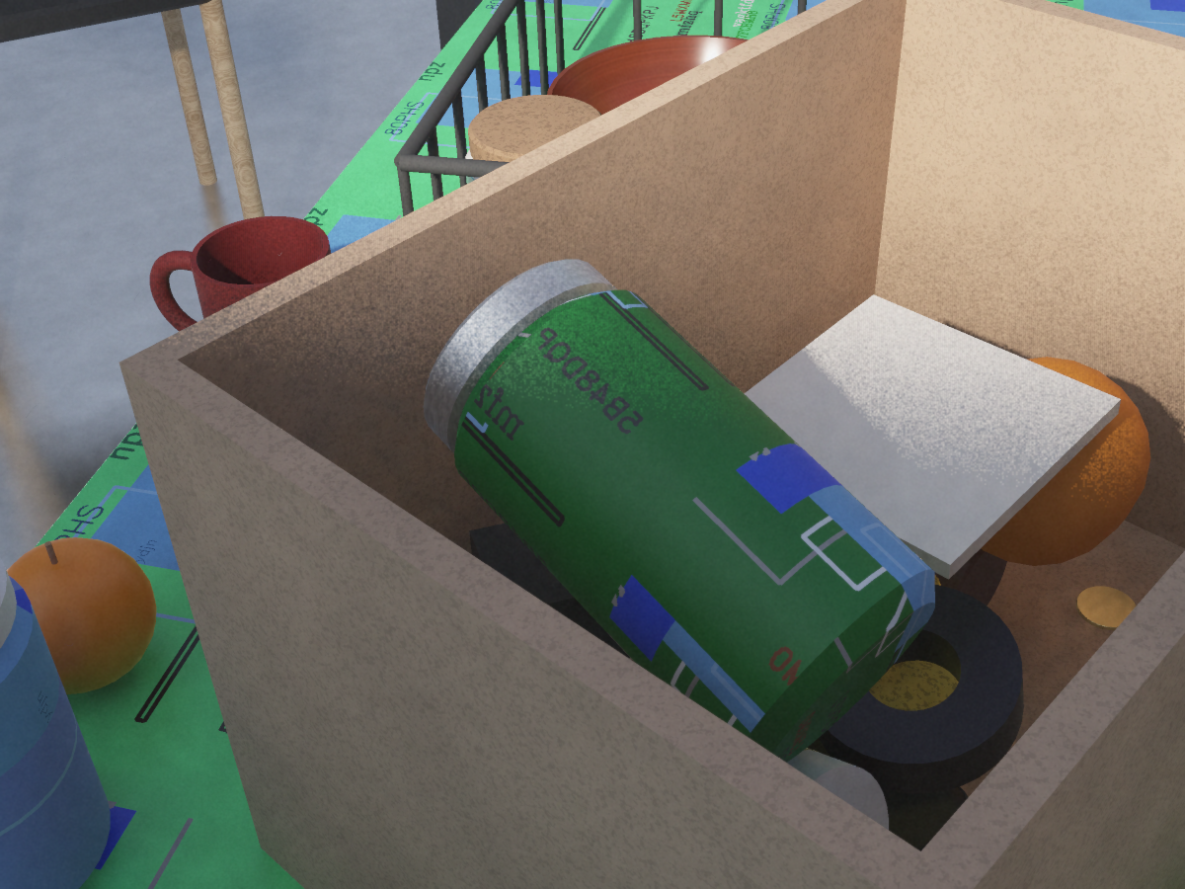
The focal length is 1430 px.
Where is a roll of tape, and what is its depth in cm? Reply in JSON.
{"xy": [951, 726], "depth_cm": 45.5}
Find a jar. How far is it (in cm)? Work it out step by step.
Location: (674, 506)
Edges: (466, 319), (866, 692)
Span in pixels = √((866 - 466)² + (692 - 319)²) = 547 px
True span ≈ 14.9 cm
Depth = focal length × true span / span in pixels = 1430 × 14.9 / 547 = 39.0 cm
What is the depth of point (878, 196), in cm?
65.0
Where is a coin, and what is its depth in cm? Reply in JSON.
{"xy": [1104, 606], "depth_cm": 60.5}
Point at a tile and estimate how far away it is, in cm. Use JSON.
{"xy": [930, 425], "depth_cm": 50.5}
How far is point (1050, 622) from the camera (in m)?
0.601
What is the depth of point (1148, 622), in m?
0.305
